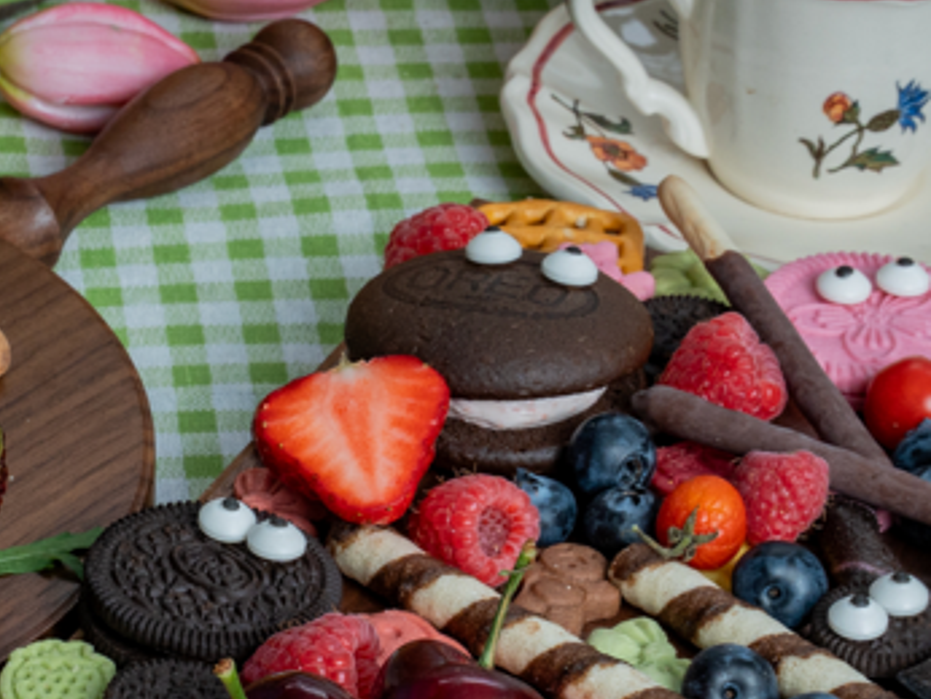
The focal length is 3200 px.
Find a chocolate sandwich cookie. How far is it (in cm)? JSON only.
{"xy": [507, 345], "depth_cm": 59.1}
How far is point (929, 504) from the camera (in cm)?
59.0
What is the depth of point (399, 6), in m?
0.77
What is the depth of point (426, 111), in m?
0.74
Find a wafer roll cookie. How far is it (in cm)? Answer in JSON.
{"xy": [528, 643], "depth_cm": 57.1}
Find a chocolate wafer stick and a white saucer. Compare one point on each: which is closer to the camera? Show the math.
Chocolate wafer stick: pixel (768, 323), depth ≈ 62.4 cm
White saucer: pixel (641, 146), depth ≈ 68.9 cm
Depths: 62.4 < 68.9
Closer: chocolate wafer stick
